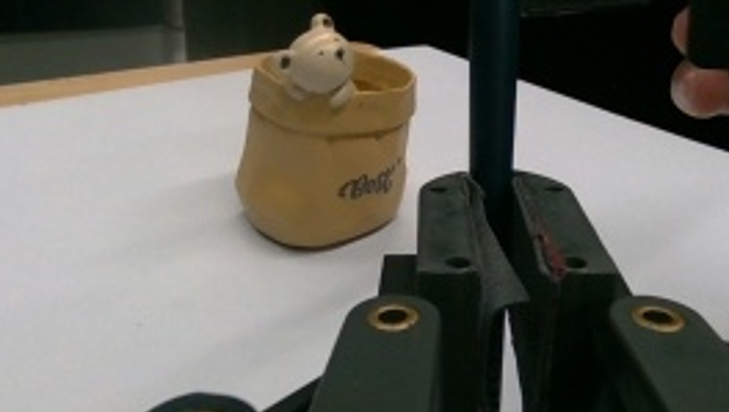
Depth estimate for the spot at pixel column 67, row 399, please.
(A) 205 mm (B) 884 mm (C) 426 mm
A

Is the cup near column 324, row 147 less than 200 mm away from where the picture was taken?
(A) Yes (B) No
B

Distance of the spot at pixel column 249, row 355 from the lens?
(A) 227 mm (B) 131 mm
A

